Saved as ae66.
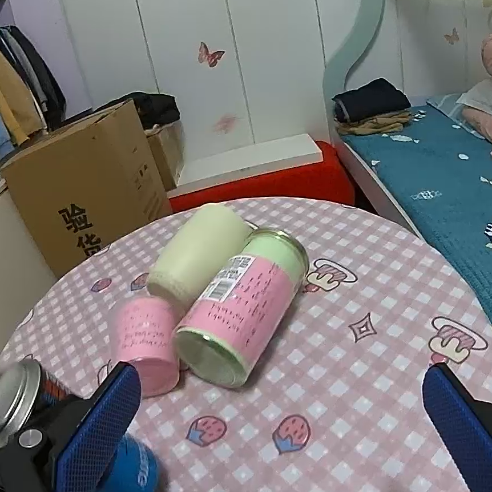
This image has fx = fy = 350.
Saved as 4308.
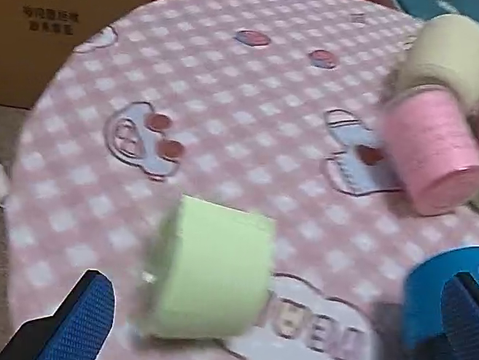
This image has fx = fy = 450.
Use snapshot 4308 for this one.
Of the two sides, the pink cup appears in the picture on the right.
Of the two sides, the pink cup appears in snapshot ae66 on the left.
